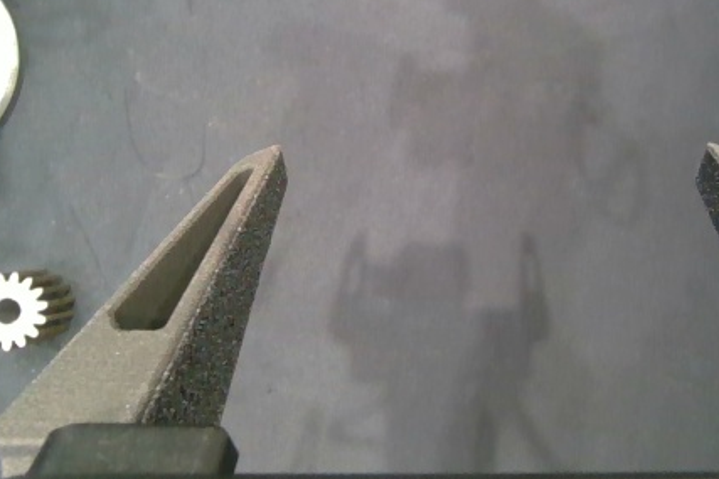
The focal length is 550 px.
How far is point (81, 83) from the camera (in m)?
0.334
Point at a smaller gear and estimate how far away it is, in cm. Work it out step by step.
Pixel: (21, 311)
Edges: (17, 272), (23, 346)
Apparent span = sqrt((23 - 17)^2 + (346 - 272)^2) = 74 px
Actual span ≈ 4.1 cm
Depth = focal length * actual span / apparent span = 550 * 4.1 / 74 = 30.5 cm
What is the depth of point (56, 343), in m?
0.321
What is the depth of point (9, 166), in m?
0.328
